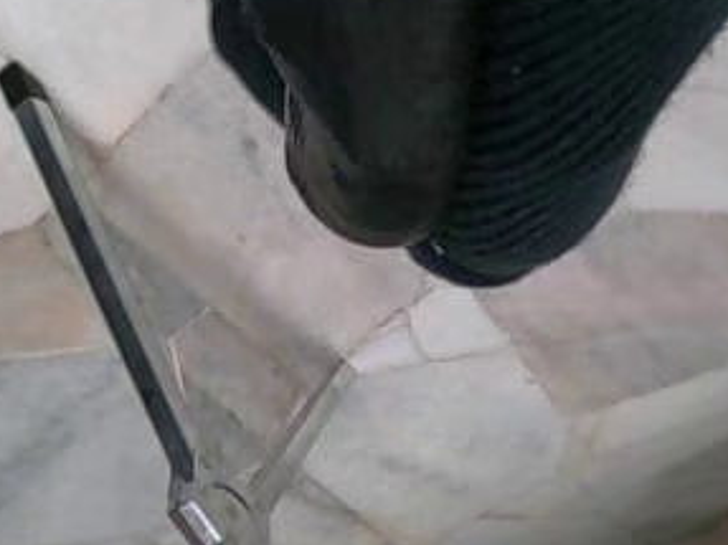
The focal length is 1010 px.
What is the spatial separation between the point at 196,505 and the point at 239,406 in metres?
0.393

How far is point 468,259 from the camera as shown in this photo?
8.8cm

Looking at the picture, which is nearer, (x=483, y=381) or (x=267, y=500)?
(x=267, y=500)

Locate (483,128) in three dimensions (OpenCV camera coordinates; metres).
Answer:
(0.008, -0.010, 0.070)

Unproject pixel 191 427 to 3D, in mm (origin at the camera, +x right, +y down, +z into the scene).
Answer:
(-118, 107, 701)

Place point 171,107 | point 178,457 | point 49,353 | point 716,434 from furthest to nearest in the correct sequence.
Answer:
point 716,434, point 49,353, point 171,107, point 178,457

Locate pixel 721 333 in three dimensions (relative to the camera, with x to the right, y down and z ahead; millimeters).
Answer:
(383, 66, 1079)

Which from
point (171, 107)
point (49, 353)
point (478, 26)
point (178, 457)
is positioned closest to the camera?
point (478, 26)

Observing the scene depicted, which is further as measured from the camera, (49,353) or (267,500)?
(49,353)

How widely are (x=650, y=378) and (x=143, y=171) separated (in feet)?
1.947

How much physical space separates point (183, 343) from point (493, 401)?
1.113 ft

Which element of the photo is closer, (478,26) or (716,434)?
(478,26)

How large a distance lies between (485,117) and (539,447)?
1.123 m

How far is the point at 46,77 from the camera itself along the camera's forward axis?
2.617ft

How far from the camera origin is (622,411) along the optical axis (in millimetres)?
1138

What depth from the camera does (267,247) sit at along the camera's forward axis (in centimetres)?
92.4

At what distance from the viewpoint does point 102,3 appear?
76.7cm

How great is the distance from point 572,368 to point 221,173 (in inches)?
17.38

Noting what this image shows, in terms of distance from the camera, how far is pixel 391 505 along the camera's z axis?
1179 mm

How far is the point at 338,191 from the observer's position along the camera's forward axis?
7.9cm

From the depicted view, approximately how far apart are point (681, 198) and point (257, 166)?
15.71 inches

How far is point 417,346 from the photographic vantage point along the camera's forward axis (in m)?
1.025

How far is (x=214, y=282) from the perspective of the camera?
940 millimetres
